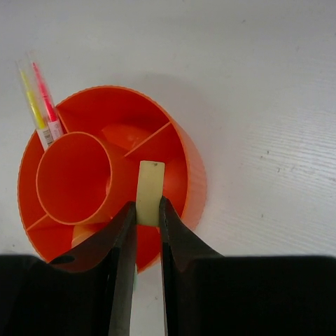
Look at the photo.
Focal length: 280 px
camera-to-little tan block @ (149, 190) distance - 13.8 cm
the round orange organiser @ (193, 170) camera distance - 19.0 cm
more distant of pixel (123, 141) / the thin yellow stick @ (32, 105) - pixel (123, 141)
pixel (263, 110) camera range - 26.5 cm
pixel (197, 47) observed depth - 29.7 cm
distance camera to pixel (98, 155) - 21.4 cm
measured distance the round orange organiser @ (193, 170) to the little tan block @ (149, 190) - 6.0 cm
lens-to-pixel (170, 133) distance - 20.0 cm
